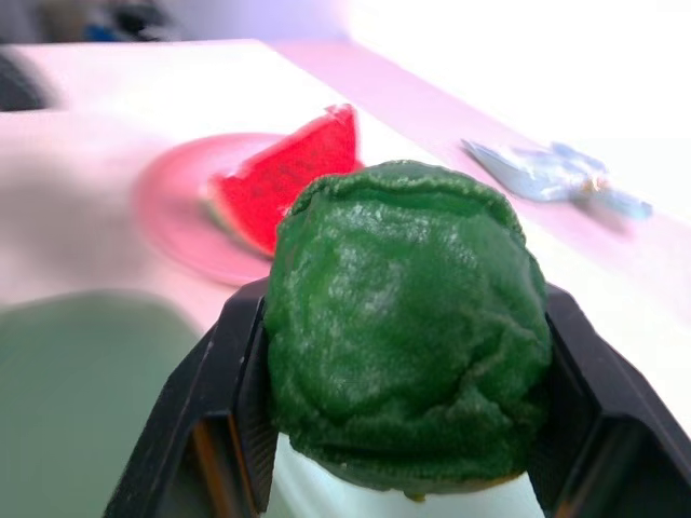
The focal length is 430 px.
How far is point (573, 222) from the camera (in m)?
0.453
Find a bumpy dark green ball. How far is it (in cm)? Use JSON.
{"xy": [405, 363], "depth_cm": 5.9}
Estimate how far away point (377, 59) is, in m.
0.778
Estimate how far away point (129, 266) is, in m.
0.287
